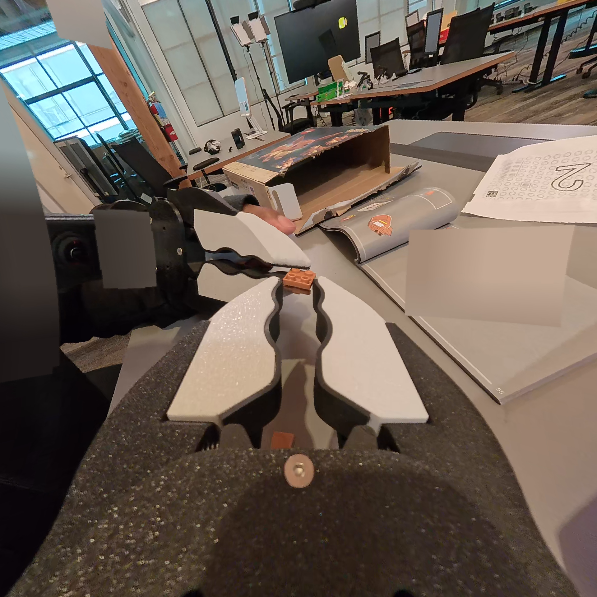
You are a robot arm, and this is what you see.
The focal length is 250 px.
The printed sheet located at x=533, y=187 appears at a camera distance of 30 cm.
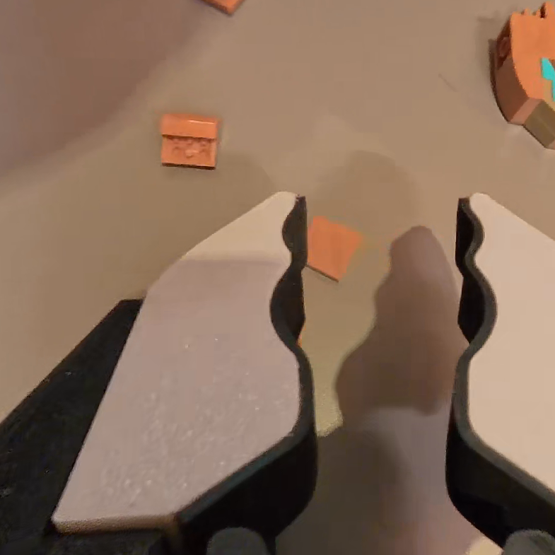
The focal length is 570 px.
The loose orange tile located at x=331, y=247 appears at a camera distance of 17 cm.
